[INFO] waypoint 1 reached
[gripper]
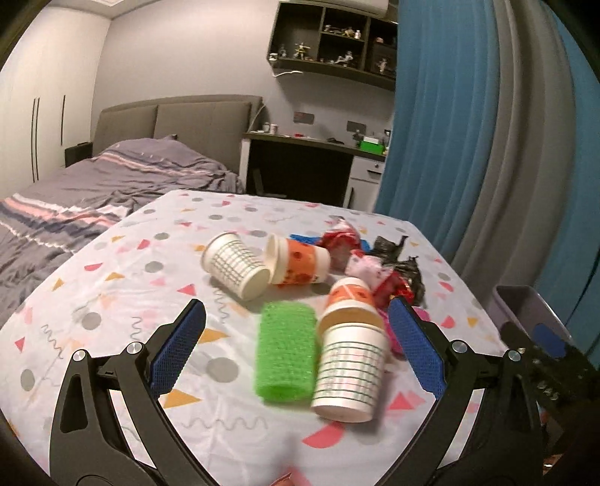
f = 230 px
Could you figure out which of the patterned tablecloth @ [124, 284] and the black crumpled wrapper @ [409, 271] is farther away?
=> black crumpled wrapper
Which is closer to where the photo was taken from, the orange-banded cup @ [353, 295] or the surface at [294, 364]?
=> surface at [294, 364]
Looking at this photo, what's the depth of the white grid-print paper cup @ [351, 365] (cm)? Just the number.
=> 16.2
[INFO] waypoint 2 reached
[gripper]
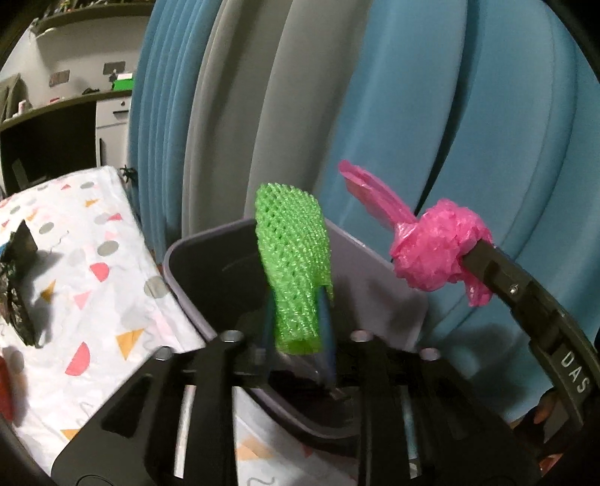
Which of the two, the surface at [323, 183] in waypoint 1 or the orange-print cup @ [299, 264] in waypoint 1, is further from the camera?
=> surface at [323, 183] in waypoint 1
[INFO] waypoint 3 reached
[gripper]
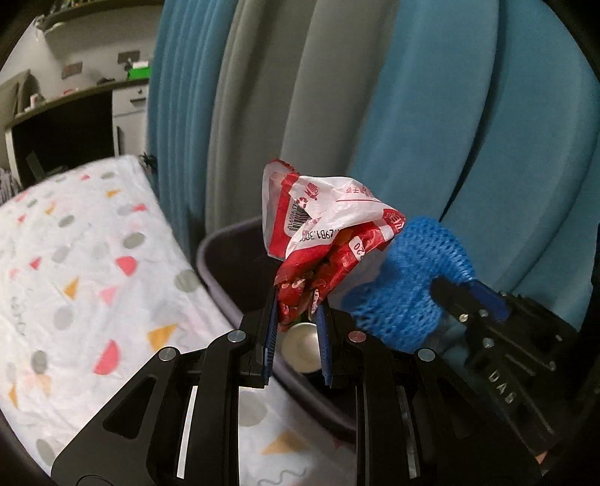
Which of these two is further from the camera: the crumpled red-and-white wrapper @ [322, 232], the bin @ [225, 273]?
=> bin
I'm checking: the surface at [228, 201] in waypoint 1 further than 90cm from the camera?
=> Nope.
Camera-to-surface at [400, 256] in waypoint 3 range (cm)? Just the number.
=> 14.3
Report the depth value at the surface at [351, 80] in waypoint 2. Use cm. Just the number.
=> 26.7
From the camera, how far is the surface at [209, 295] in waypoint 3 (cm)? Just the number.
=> 21.4
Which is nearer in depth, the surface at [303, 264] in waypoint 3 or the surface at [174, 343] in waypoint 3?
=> surface at [303, 264] in waypoint 3
